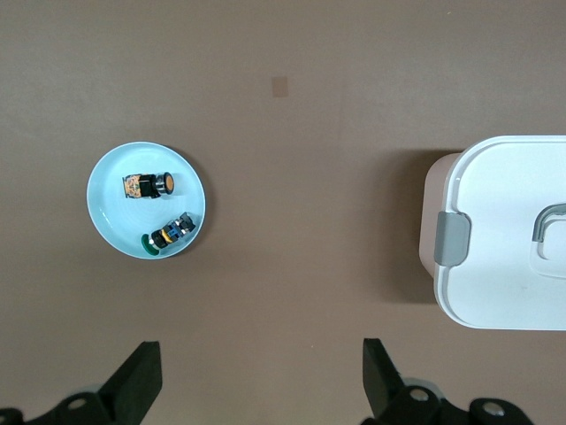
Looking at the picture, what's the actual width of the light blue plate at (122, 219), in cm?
18.5 cm
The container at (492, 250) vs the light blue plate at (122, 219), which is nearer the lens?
the container
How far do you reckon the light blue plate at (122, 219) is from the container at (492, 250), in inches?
21.0 in
